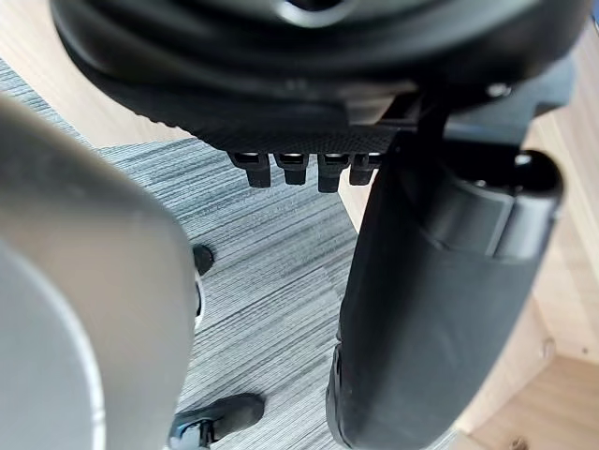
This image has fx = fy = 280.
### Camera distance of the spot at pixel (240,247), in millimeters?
606mm from the camera.

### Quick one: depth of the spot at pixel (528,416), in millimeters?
615mm, roughly.

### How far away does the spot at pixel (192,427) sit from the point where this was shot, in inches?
Approximately 21in.

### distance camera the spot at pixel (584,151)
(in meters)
The depth is 0.26m.

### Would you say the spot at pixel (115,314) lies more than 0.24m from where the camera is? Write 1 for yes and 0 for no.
0

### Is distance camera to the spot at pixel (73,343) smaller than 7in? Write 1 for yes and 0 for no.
1

